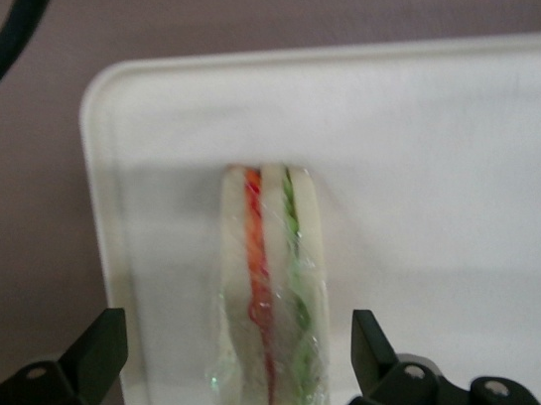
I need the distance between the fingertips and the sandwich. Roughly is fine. 16 mm from the fingertips.
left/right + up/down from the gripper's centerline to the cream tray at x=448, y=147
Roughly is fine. It needs 108 mm to the right and 68 mm up.
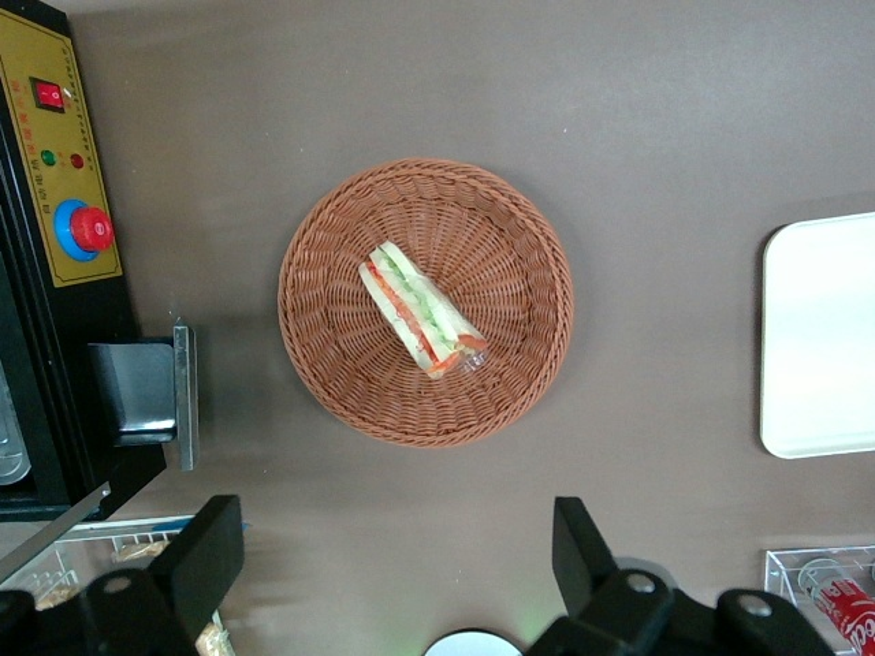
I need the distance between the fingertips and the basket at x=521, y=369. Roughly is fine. 408 mm from the fingertips.
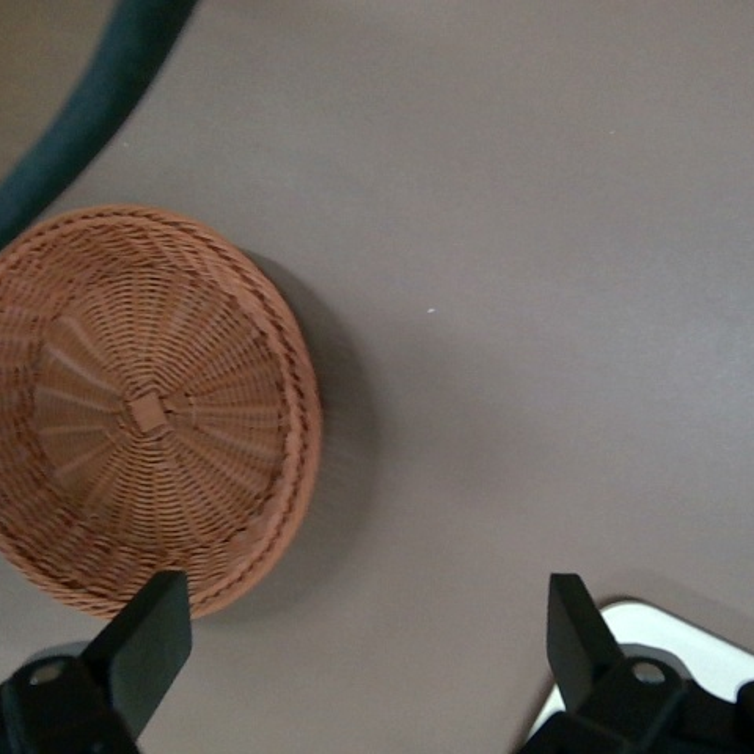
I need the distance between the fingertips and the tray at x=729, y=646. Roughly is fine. 351 mm from the fingertips.
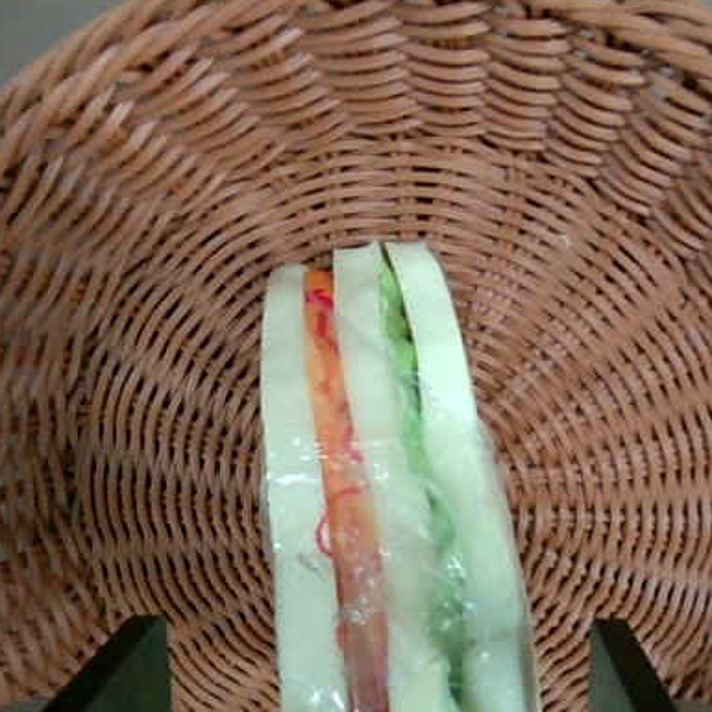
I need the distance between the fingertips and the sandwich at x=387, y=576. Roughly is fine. 28 mm from the fingertips.
